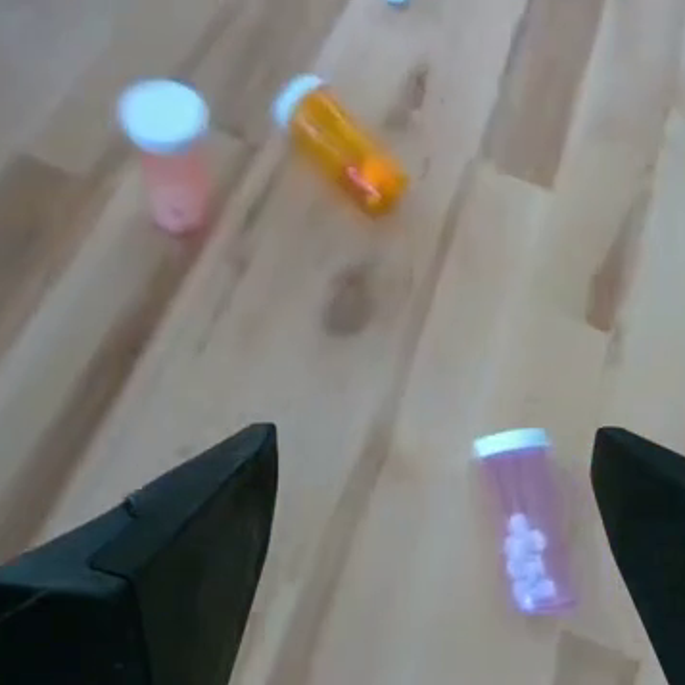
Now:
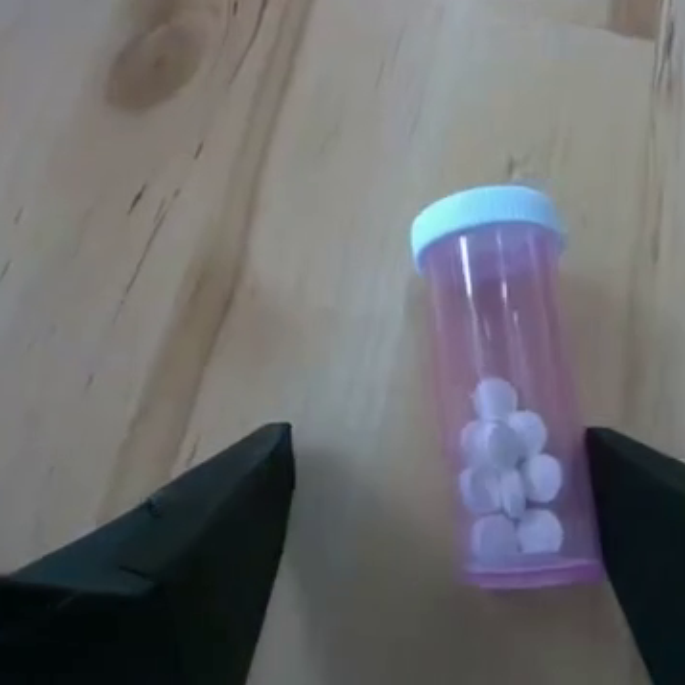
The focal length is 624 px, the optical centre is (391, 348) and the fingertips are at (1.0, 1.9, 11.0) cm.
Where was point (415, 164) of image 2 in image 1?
[481, 395]
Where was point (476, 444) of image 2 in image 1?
[512, 547]
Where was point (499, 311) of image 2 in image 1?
[521, 486]
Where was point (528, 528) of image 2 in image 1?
[538, 587]
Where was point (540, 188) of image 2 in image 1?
[542, 425]
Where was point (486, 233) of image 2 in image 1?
[514, 452]
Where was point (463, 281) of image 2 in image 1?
[504, 473]
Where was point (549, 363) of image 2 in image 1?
[546, 508]
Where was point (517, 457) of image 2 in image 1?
[532, 553]
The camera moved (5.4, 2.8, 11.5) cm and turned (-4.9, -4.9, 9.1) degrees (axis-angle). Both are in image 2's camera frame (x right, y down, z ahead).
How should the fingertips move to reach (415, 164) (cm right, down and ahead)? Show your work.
In image 1: (481, 395)
Lens distortion: small
Without the rotation = (481, 395) rotated by (4.9, 4.9, -9.1) degrees = (538, 323)
Parallax in y = 323 − 164 = 159 px
Pixels from centre = 323 − 348 = -25 px
Depth = (focal length × move down − pixels from centre × move ahead) ÷ parallax = (624 × 2.8 − (-25) × 11.5) ÷ 159 = (1747.2 − (-287.5)) ÷ 159 = 2034.7 ÷ 159 = 12.8 cm
Right of the camera = (x − centre x) × depth ÷ focal length = (415 − 391) × 12.8 ÷ 624 = 0.5 cm
Down from the camera = (y − centre y) × depth ÷ focal length = (164 − 348) × 12.8 ÷ 624 = -3.8 cm
From the fingertips = (right, down, depth) − fingertips = (0.5, -3.8, 12.8) − (1.0, 1.9, 11.0) = (-0.5, -5.7, 1.8) cm
Would the fingertips close on that exact spot? no
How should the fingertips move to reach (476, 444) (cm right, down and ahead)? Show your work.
In image 1: (512, 547)
Lens distortion: small
Without the rotation = (512, 547) rotated by (4.9, 4.9, -9.1) degrees = (591, 468)
Parallax in x = 591 − 476 = 115 px
Pixels from centre = 591 − 391 = 200 px
Depth = (focal length × move right − pixels from centre × move ahead) ÷ parallax = (624 × 5.4 − 200 × 11.5) ÷ 115 = (3369.6 − 2300) ÷ 115 = 1069.6 ÷ 115 = 9.3 cm
Right of the camera = (x − centre x) × depth ÷ focal length = (476 − 391) × 9.3 ÷ 624 = 1.3 cm
Down from the camera = (y − centre y) × depth ÷ focal length = (444 − 348) × 9.3 ÷ 624 = 1.4 cm
From the fingertips = (right, down, depth) − fingertips = (1.3, 1.4, 9.3) − (1.0, 1.9, 11.0) = (0.3, -0.5, -1.7) cm
Would the fingertips close on that exact spot? maybe
